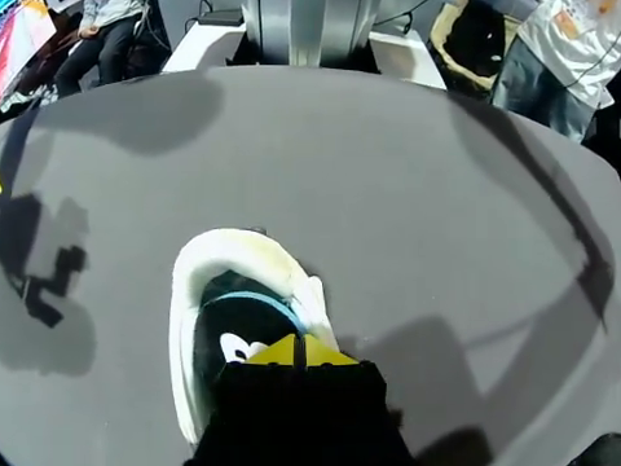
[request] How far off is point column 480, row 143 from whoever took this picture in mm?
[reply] 279 millimeters
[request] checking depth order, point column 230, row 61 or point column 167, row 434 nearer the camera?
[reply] Point column 167, row 434
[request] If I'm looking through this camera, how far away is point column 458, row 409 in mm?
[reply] 173 millimeters
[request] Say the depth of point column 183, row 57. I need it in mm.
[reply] 623 millimeters
